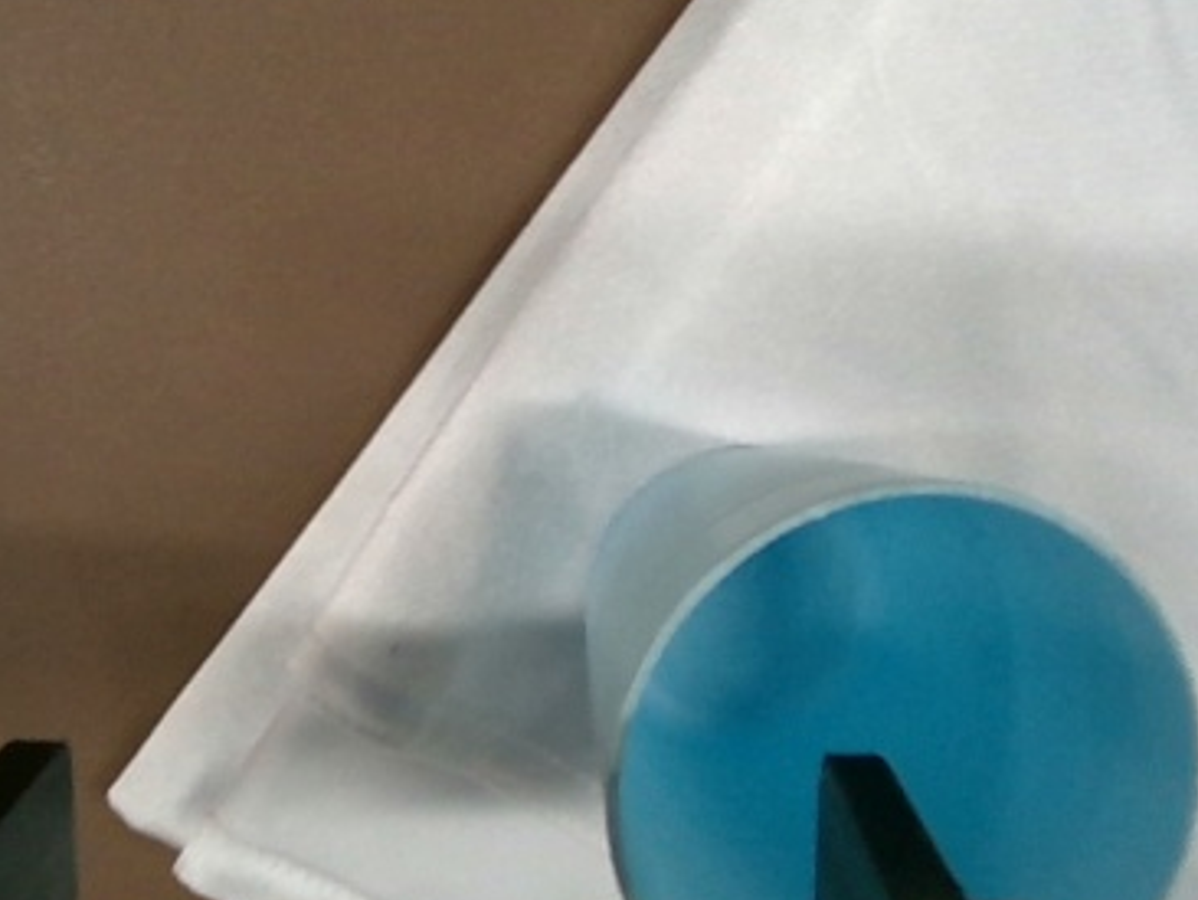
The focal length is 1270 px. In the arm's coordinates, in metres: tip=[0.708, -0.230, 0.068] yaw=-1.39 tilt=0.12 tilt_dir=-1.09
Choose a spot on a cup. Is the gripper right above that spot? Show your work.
Cup: pixel (797, 603)
Where the gripper would land: (429, 660)
Gap right in the image ≈ 0.069 m
Gap up in the image ≈ 0.008 m
Image right, in the arm's axes = (cos(yaw), sin(yaw)) = (cos(-1.39), sin(-1.39)) = (0.180, -0.984)
Image up, in the arm's axes = (-sin(yaw), cos(yaw)) = (0.984, 0.180)
Move = gap right * image right + gap up * image up = 0.069 * (0.180, -0.984) + 0.008 * (0.984, 0.180) = (0.020, -0.066) m
Target = tip + move = (0.708, -0.230) + (0.020, -0.066) = (0.728, -0.296) m
Length of the move = sqrt(0.020^2 + (-0.066)^2) = 0.069 m
Lined up (within 0.02 m)? 0.069 >= 0.02, so no
